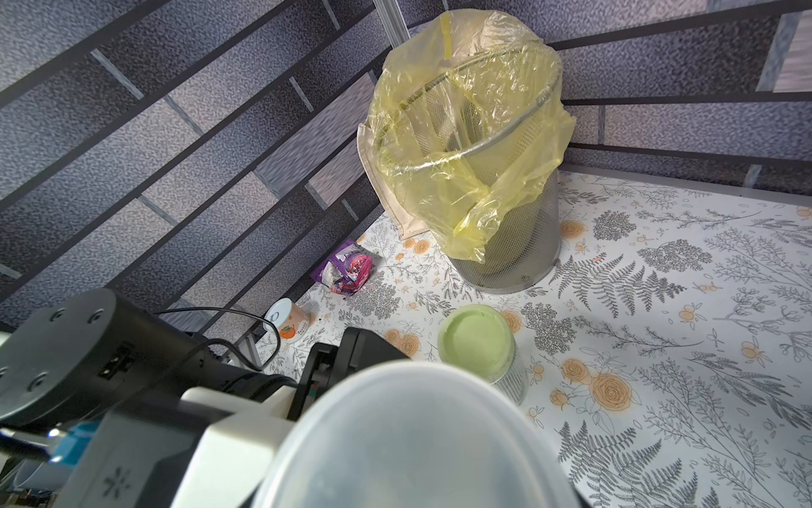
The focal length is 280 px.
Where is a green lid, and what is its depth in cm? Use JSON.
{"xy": [477, 343], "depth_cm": 30.0}
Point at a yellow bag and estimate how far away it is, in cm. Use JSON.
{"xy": [439, 189], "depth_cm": 30.6}
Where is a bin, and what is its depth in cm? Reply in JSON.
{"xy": [514, 246], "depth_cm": 39.5}
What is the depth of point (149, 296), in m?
0.57
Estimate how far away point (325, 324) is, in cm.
62.4
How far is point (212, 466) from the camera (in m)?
0.07
